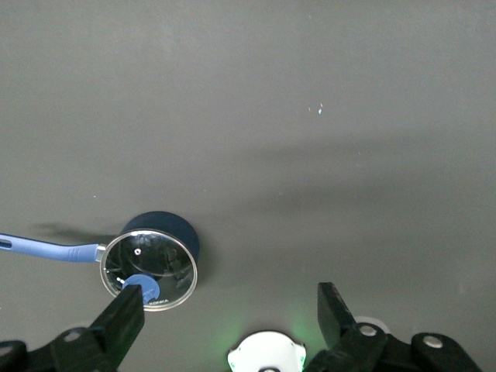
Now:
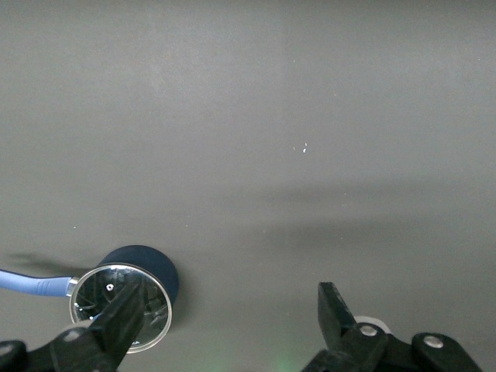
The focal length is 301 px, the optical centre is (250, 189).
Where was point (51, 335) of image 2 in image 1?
[81, 297]
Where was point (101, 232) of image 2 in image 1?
[121, 199]
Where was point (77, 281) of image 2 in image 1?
[105, 248]
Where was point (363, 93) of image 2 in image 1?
[379, 49]
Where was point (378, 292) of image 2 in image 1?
[388, 246]
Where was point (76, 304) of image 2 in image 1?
[105, 269]
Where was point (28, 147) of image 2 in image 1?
[41, 118]
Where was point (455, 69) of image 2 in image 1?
[476, 19]
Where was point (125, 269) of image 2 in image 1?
[151, 234]
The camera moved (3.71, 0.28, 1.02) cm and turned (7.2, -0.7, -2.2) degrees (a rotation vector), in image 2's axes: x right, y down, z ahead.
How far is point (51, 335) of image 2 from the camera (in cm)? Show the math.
In image 1: (81, 297)
Lens distortion: small
Without the rotation = (81, 297) rotated by (-7.2, 0.7, 2.2) degrees = (72, 334)
Parallax in x = 72 − 51 = 21 px
Pixels from centre = 72 − 250 = -178 px
Depth = (focal length × move right − pixels from centre × move ahead) / parallax = (301 × 3.71 − (-178) × 1.02) / 21 = (1116.71 − (-181.56)) / 21 = 1298.27 / 21 = 61.8 cm
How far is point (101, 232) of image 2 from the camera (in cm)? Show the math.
In image 1: (121, 199)
Lens distortion: small
Without the rotation = (121, 199) rotated by (-7.2, 0.7, 2.2) degrees = (123, 232)
Parallax in x = 123 − 101 = 22 px
Pixels from centre = 123 − 250 = -127 px
Depth = (focal length × move right − pixels from centre × move ahead) / parallax = (301 × 3.71 − (-127) × 1.02) / 22 = (1116.71 − (-129.54)) / 22 = 1246.25 / 22 = 56.6 cm
